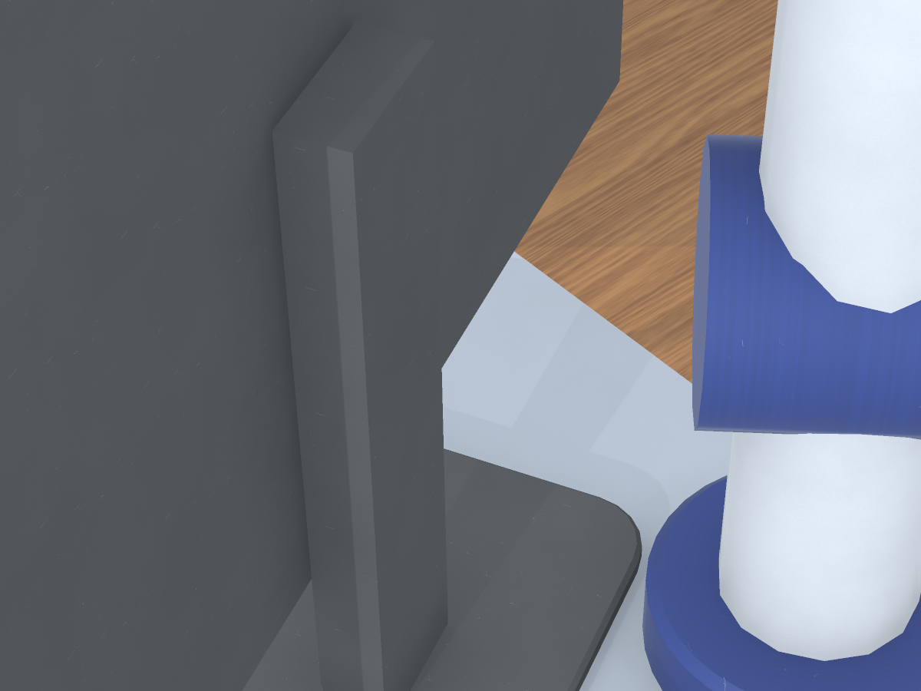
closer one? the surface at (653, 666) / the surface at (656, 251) The surface at (653, 666).
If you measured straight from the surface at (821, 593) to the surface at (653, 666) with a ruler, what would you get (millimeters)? 84 millimetres.
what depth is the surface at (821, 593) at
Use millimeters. 794 millimetres.
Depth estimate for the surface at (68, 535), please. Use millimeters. 599 millimetres.
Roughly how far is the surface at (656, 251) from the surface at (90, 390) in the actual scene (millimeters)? 1800 millimetres.
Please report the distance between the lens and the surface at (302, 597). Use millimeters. 874 millimetres.
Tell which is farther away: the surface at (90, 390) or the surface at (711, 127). The surface at (711, 127).
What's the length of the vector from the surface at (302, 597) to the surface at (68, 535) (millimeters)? 281 millimetres.
